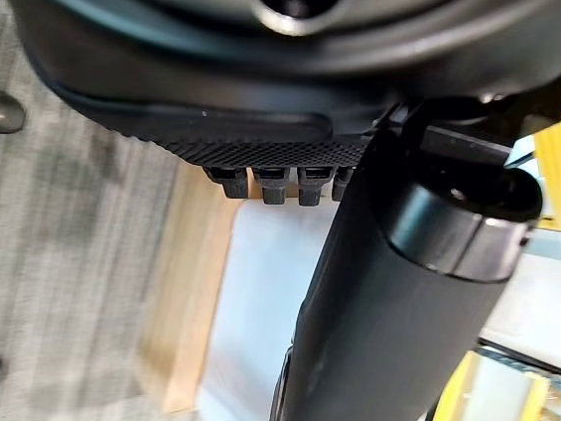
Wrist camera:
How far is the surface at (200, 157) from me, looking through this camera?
About 0.103 m.
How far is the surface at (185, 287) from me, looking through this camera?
About 0.605 m.
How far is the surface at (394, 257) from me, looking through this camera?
About 0.072 m.
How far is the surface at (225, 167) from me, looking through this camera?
About 0.115 m.
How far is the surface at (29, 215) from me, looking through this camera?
About 0.557 m.
